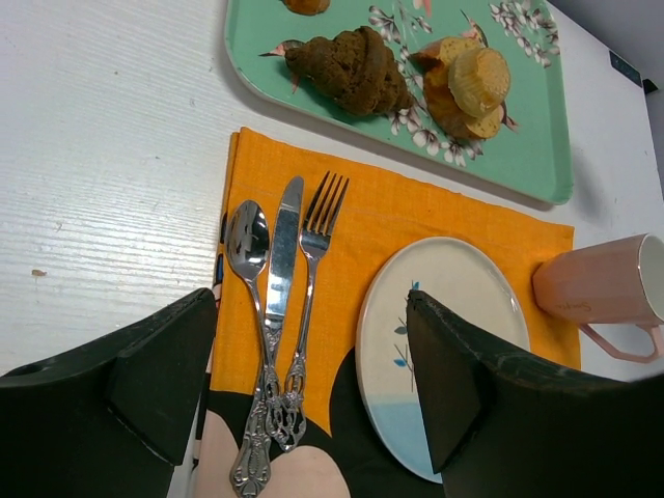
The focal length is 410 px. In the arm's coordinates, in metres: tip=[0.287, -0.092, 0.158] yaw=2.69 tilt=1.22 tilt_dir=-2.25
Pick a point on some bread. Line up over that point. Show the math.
Bread: at (480, 72)
Going straight down, the gripper lands at: (202, 328)
Error right in the picture ≈ 0.212 m
Error up in the picture ≈ 0.235 m
Picture right, in the arm's axes = (cos(yaw), sin(yaw)) = (cos(2.69), sin(2.69)) = (-0.900, 0.436)
Picture up, in the arm's axes = (-sin(yaw), cos(yaw)) = (-0.436, -0.900)
Move = error right · picture right + error up · picture up = 0.212 · (-0.900, 0.436) + 0.235 · (-0.436, -0.900) = (-0.293, -0.119) m
Goal = tip + move = (0.287, -0.092) + (-0.293, -0.119) = (-0.006, -0.211) m
Length of the move = √((-0.293)² + (-0.119)²) = 0.316 m
Lined up already (within 0.02 m)? 0.316 ≥ 0.02, so no
